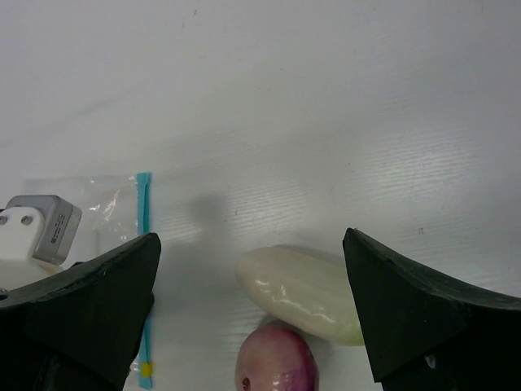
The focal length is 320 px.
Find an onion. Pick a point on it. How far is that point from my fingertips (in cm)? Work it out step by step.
Where the fingertips would meet: at (250, 239), depth: about 14.9 cm
Onion: at (275, 362), depth: about 23.9 cm
Forward = object depth - fingertip depth = 23.9 - 14.9 = 9.0 cm
Right of the fingertips: about 1.5 cm
Down from the fingertips: about 10.3 cm
Distance = sqrt(forward^2 + right^2 + down^2) = sqrt(9.0^2 + 1.5^2 + 10.3^2) = 13.8 cm
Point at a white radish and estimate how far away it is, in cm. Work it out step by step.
Location: (303, 289)
Opposite edges: (293, 324), (315, 259)
Span in pixels = sqrt((315 - 293)^2 + (324 - 259)^2) = 69 px
Real span: about 5.4 cm
Distance = focal length * real span / span in pixels = 320 * 5.4 / 69 = 25.0 cm
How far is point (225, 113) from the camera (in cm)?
32.3
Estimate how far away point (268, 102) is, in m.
0.311
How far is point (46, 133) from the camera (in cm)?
39.0
